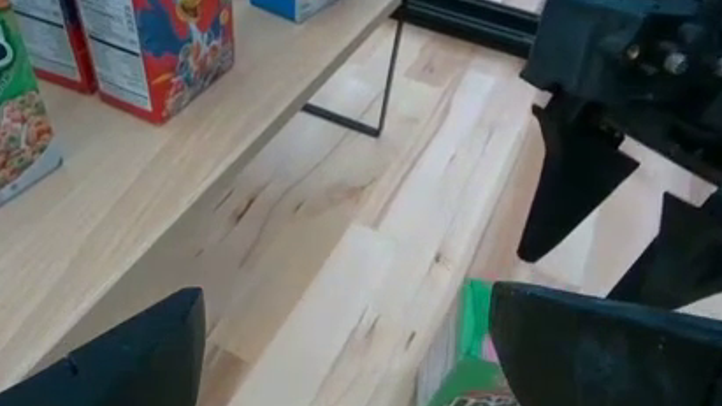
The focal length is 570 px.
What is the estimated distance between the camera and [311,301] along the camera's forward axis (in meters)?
0.41

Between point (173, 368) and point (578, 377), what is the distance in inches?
2.31

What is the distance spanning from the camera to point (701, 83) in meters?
0.23

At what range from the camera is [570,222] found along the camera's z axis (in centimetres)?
31.6

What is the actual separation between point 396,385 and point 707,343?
0.33m

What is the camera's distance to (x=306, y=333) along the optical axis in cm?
39.3

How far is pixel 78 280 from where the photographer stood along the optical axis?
0.733 ft

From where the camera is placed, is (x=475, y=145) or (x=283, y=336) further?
(x=475, y=145)

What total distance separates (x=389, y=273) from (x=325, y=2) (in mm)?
203

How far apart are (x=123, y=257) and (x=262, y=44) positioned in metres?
0.18

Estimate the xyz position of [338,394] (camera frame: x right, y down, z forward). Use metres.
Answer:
(-0.016, 0.123, 0.364)

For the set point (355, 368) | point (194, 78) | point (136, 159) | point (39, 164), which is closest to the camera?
point (39, 164)

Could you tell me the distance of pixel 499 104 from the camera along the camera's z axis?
0.61 meters

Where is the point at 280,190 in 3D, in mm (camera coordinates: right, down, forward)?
(-71, -10, 487)

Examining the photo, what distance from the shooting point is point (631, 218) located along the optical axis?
1.693ft

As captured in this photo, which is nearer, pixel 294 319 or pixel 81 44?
pixel 81 44

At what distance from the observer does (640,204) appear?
0.53 meters

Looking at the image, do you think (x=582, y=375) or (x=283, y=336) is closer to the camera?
(x=582, y=375)

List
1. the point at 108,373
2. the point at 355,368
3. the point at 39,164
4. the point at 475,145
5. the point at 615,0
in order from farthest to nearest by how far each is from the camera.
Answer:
1. the point at 475,145
2. the point at 355,368
3. the point at 39,164
4. the point at 615,0
5. the point at 108,373

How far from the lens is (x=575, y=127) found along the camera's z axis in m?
0.29

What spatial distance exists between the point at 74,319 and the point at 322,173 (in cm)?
31.6

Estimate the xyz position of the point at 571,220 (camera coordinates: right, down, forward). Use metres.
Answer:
(0.110, 0.010, 0.316)

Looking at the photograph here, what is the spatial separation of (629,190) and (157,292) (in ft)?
1.38
